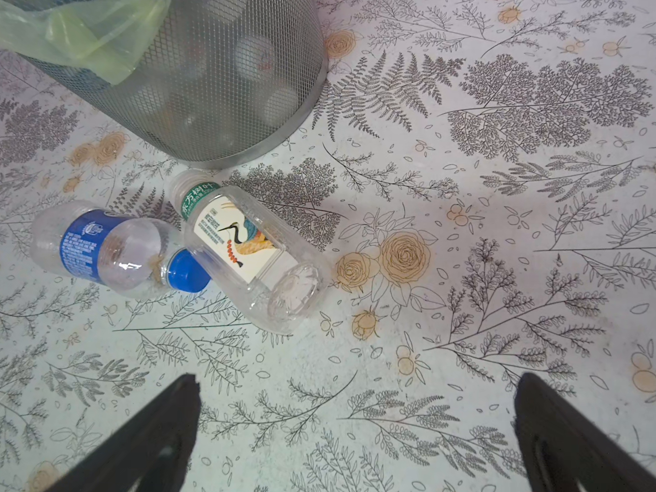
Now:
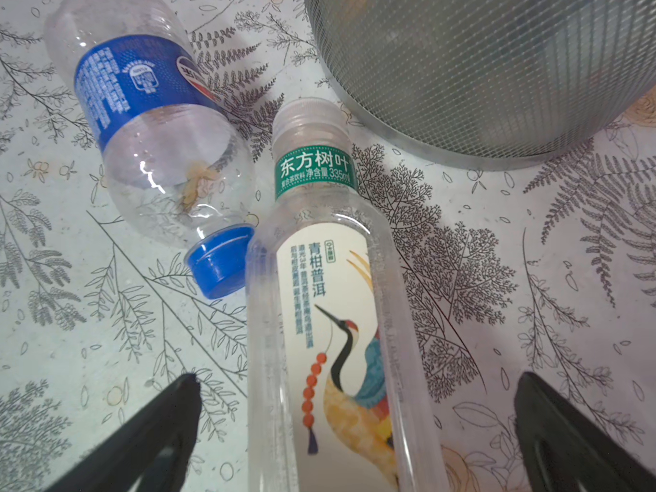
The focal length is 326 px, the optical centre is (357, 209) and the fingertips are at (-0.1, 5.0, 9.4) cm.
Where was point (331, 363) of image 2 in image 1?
[233, 239]
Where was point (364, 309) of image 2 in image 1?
[237, 215]
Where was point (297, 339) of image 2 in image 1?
[217, 245]
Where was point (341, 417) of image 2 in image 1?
[245, 248]
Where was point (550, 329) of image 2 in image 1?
[358, 170]
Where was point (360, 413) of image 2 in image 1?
[251, 242]
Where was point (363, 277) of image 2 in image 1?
[231, 207]
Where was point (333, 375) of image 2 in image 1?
[236, 242]
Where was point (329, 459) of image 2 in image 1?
[247, 262]
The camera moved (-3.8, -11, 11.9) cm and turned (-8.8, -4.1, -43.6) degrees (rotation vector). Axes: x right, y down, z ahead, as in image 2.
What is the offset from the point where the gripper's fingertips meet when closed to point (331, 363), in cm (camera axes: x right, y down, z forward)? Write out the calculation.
Same point in image 1: (233, 239)
Lens distortion: small
With the camera's turn undone = (233, 239) rotated by (8.8, 4.1, 43.6) degrees = (286, 108)
Shift in y = 108 − 363 = -255 px
Pixels from centre = 108 − 209 = -101 px
Depth = (focal length × move down − pixels from centre × move ahead) / shift = (326 × (-11) − (-101) × 11.9) / (-255) = (-3586 − (-1201.9)) / (-255) = -2384.1 / (-255) = 9.3 cm
Right of the camera ≈ -0.7 cm
Down from the camera ≈ 4.2 cm
Offset = (right, down, depth) − fingertips = (-0.7, 4.2, 9.3) − (-0.1, 5.0, 9.4) = (-0.6, -0.8, -0.1) cm
Between the fingers? yes
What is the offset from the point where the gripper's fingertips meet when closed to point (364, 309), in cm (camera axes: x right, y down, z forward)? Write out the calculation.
Same point in image 1: (237, 215)
Lens distortion: small
With the camera's turn undone = (237, 215) rotated by (8.8, 4.1, 43.6) degrees = (305, 93)
Shift in y = 93 − 309 = -216 px
Pixels from centre = 93 − 209 = -116 px
Depth = (focal length × move down − pixels from centre × move ahead) / shift = (326 × (-11) − (-116) × 11.9) / (-216) = (-3586 − (-1380.4)) / (-216) = -2205.6 / (-216) = 10.2 cm
Right of the camera ≈ 0.2 cm
Down from the camera ≈ 2.9 cm
Offset = (right, down, depth) − fingertips = (0.2, 2.9, 10.2) − (-0.1, 5.0, 9.4) = (0.3, -2.1, 0.8) cm
Between the fingers? no
